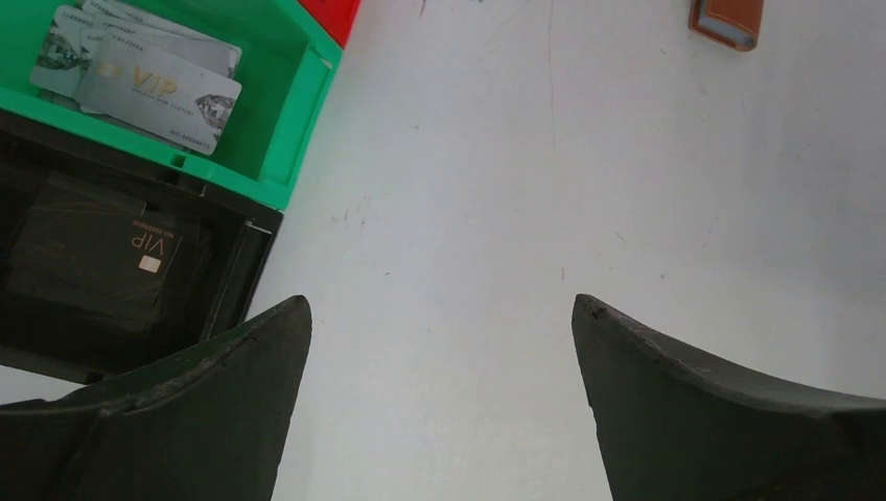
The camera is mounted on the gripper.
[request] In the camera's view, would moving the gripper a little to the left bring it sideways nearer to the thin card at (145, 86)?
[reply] yes
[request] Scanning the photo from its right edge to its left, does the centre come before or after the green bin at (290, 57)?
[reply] before
